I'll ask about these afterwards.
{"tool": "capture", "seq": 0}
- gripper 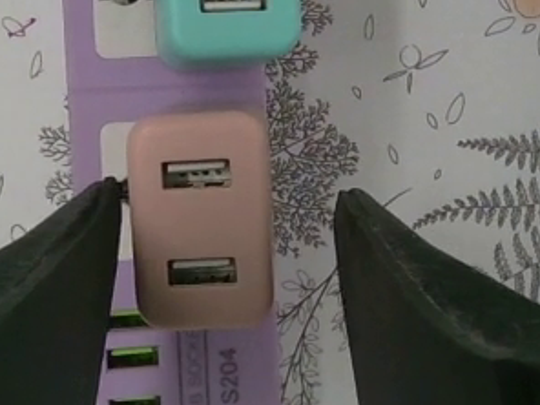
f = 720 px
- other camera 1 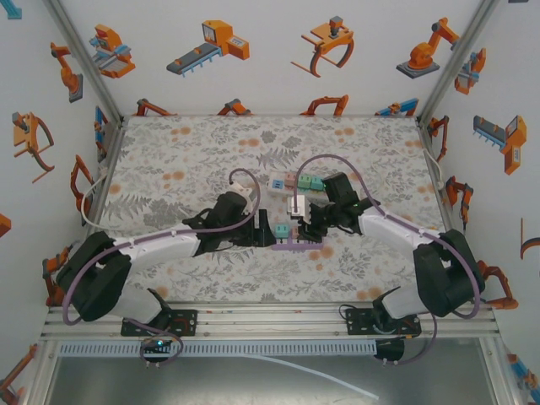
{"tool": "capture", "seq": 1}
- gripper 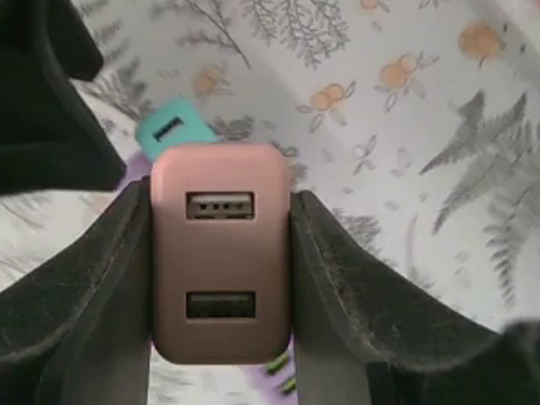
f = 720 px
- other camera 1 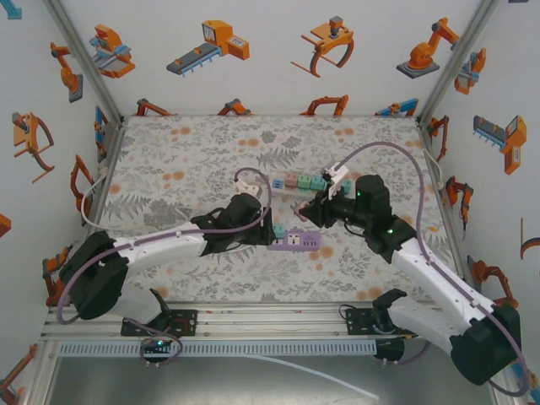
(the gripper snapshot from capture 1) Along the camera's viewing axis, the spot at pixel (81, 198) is 36.1 cm out.
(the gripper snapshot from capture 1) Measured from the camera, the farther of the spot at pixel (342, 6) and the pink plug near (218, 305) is the spot at pixel (342, 6).
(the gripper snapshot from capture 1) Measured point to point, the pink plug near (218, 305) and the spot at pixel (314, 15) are 25.8 cm apart.
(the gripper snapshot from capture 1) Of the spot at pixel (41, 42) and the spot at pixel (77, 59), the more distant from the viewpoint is the spot at pixel (77, 59).
